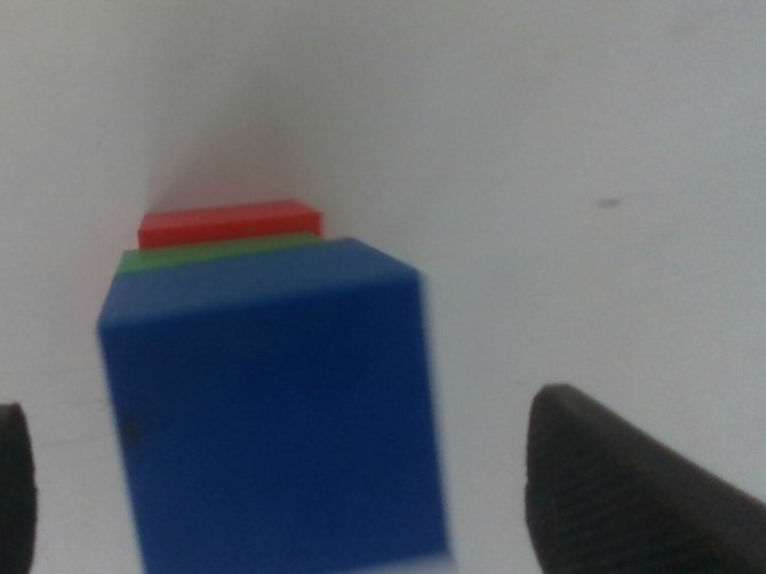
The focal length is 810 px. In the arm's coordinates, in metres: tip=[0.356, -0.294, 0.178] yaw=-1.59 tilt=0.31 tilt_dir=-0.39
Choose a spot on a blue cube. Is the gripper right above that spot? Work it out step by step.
Blue cube: pixel (271, 402)
Spot straight below the gripper: (263, 379)
Offset right in the image ≈ 0.001 m
Offset up in the image ≈ -0.005 m
Image right, in the arm's axes = (cos(yaw), sin(yaw)) = (cos(-1.59), sin(-1.59)) = (-0.019, -1.000)
Image up, in the arm's axes = (-sin(yaw), cos(yaw)) = (1.000, -0.019)
Move = offset right * image right + offset up * image up = 0.001 * (-0.019, -1.000) + (-0.005) * (1.000, -0.019) = (-0.005, -0.001) m
New position = tip + move = (0.356, -0.294) + (-0.005, -0.001) = (0.351, -0.295) m
Length of the move = sqrt((-0.005)^2 + (-0.001)^2) = 0.005 m
Lined up (within 0.02 m)? 0.005 < 0.02, so yes
